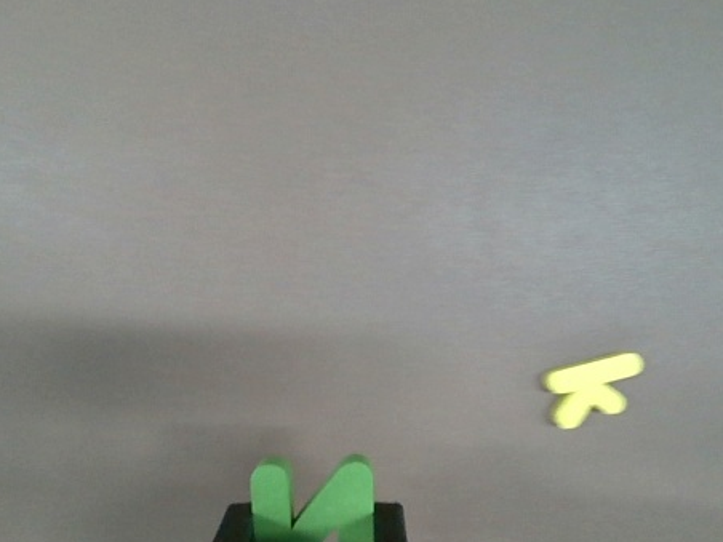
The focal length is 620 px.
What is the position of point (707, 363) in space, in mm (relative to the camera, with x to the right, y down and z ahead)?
(132, 35, 233)

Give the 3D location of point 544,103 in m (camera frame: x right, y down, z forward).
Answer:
(0.069, -0.063, 0.237)

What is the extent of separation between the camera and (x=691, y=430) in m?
0.233

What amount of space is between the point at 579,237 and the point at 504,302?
3.8 centimetres

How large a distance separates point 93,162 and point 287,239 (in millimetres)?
80

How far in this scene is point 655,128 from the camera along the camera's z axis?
23.6cm

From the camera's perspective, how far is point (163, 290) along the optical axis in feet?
0.772

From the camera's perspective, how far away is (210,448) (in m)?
0.233

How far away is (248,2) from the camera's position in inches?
9.41

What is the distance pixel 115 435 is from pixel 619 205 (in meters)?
0.211

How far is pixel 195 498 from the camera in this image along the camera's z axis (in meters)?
0.233

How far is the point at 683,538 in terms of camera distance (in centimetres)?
23.1

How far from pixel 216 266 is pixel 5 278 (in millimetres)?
82

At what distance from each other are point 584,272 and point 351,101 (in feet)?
0.359

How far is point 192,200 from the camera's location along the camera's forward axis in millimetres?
237

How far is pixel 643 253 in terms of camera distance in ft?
0.771

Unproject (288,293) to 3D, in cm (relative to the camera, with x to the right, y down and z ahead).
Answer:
(-2.8, 0.9, 23.5)

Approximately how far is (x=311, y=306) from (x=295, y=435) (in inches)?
1.97
